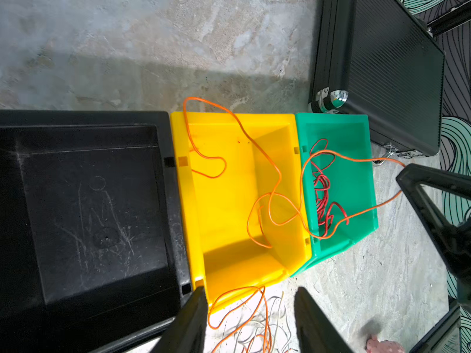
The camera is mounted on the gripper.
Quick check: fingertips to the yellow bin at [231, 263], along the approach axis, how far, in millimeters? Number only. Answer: 114
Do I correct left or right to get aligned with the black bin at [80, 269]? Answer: left
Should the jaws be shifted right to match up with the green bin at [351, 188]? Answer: yes
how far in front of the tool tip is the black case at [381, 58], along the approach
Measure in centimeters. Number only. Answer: 27.7
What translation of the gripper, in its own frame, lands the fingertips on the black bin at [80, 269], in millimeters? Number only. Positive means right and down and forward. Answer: [-151, 58, 67]
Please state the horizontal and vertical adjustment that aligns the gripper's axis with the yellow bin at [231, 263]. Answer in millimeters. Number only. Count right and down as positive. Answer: [-20, 104]
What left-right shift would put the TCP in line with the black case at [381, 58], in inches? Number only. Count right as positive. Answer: 7.8
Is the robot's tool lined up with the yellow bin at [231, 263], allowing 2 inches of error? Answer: no
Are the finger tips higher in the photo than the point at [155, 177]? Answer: no
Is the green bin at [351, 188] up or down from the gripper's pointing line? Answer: down
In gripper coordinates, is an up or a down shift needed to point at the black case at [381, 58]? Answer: up
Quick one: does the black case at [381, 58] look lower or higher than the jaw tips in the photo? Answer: higher
